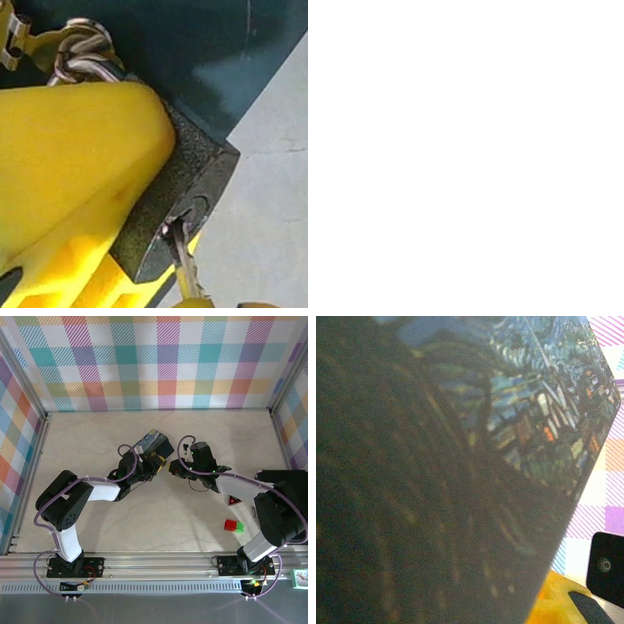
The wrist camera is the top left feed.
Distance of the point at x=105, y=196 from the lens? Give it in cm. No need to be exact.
The image puts the point at x=105, y=196 at a depth of 10 centimeters.
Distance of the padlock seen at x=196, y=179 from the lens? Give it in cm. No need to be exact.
The padlock seen at x=196, y=179 has a depth from the camera of 10 centimeters.
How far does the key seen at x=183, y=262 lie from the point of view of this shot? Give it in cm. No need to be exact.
The range from the camera to the key seen at x=183, y=262 is 11 centimeters.
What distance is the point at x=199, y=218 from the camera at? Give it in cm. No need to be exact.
The point at x=199, y=218 is at a depth of 11 centimeters.
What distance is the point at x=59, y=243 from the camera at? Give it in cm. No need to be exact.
Relative to the camera, the point at x=59, y=243 sits at a depth of 10 centimeters.
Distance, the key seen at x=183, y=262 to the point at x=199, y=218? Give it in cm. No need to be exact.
The straight-line distance between the key seen at x=183, y=262 and the point at x=199, y=218 is 1 centimeter.
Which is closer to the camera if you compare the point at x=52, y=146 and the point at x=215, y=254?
Between the point at x=52, y=146 and the point at x=215, y=254, the one more in the foreground is the point at x=52, y=146.
